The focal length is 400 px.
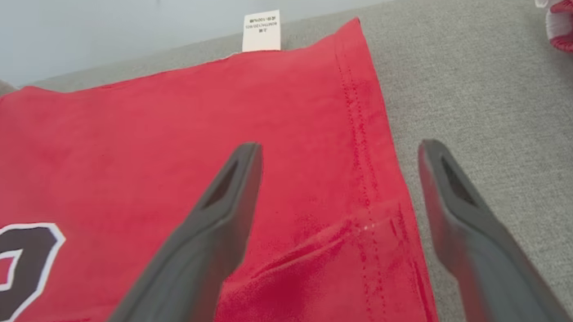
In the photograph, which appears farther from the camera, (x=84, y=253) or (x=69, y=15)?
(x=69, y=15)

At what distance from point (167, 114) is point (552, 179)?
7.88 inches

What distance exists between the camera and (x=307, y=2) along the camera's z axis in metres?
0.462

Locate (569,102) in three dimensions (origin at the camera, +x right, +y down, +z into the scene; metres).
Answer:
(0.133, -0.027, 0.169)

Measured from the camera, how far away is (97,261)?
0.176 metres

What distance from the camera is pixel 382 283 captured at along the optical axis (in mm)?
129

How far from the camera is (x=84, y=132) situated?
0.809 feet

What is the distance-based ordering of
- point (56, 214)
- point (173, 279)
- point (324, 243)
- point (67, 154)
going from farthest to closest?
point (67, 154) → point (56, 214) → point (324, 243) → point (173, 279)

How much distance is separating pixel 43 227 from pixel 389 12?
254 mm

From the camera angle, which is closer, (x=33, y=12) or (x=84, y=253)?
(x=84, y=253)

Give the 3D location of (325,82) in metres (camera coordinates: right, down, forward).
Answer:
(0.021, -0.042, 0.213)

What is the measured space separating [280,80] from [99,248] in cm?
11.9

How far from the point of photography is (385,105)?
0.668 ft

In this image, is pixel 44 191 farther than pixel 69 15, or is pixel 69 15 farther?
pixel 69 15

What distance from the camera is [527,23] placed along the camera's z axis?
22.8 cm

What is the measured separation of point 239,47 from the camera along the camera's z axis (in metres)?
0.304

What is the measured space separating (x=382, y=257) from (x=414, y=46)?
155mm

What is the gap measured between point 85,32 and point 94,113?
0.297 m

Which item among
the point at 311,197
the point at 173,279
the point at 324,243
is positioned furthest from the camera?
the point at 311,197

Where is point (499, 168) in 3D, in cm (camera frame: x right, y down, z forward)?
(8.8, 0.3, 15.6)

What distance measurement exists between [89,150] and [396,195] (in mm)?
168

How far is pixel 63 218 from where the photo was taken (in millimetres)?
201

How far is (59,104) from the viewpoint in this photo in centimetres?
27.7
